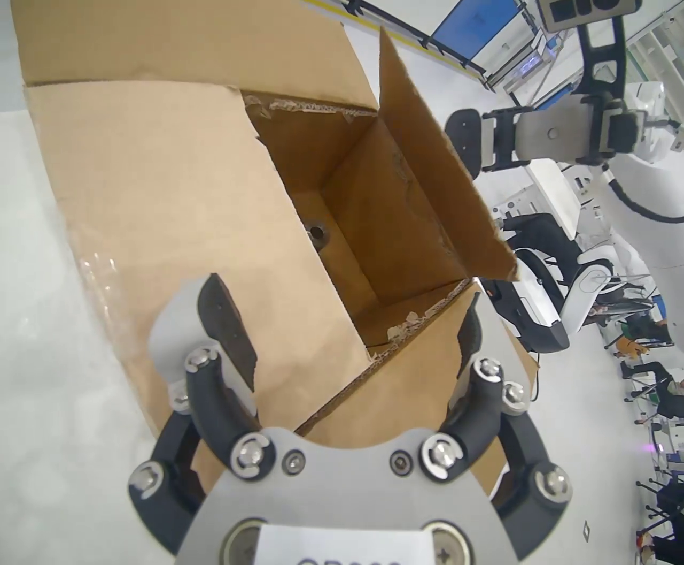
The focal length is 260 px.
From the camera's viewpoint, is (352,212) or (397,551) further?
(352,212)

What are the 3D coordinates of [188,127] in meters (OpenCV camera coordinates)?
(-0.099, -0.097, 0.153)

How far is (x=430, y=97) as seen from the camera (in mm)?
2588

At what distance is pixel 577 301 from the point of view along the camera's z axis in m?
1.510

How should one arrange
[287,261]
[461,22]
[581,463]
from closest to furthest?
[287,261]
[581,463]
[461,22]

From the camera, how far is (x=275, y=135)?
250 millimetres

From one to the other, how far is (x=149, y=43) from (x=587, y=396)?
3.707m

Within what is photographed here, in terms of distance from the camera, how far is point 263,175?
173 millimetres

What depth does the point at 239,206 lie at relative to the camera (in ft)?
0.514

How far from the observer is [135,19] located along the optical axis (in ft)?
0.493

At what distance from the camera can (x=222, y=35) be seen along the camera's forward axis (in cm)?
18.9

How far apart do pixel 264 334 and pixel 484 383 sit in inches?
4.37

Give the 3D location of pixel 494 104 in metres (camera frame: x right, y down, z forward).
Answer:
(2.375, -2.901, 3.970)

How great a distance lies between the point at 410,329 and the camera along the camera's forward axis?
22.0 cm

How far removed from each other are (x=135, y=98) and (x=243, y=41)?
0.384ft

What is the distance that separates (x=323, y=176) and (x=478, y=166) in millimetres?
227

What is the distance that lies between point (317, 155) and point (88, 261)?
0.907ft

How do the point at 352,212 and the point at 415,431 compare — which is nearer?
the point at 415,431

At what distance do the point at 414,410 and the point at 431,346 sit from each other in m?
0.055

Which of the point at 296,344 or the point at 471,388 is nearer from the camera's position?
the point at 471,388

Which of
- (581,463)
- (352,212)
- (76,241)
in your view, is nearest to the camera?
(76,241)

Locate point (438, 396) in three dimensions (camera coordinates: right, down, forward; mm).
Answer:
(71, 89, 198)

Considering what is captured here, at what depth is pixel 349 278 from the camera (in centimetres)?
39.9
